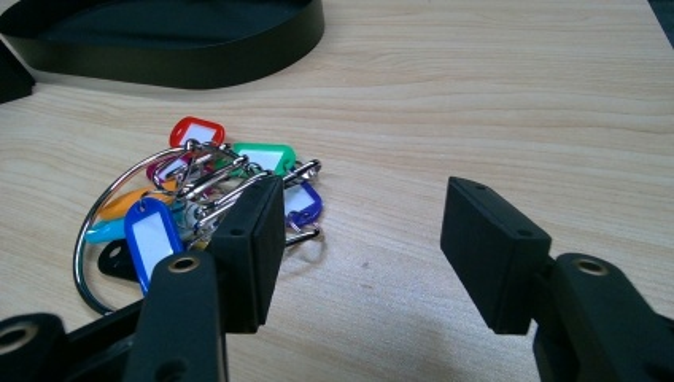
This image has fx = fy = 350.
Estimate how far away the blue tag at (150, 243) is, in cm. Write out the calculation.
True span ≈ 2.0 cm
Edges: (131, 250), (178, 235)
Span in pixels = √((178 − 131)² + (250 − 235)²) = 49 px
Depth = focal length × true span ÷ span in pixels = 350 × 2.0 ÷ 49 = 14.3 cm
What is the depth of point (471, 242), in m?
0.087
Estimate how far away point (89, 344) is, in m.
0.060
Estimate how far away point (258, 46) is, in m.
0.224
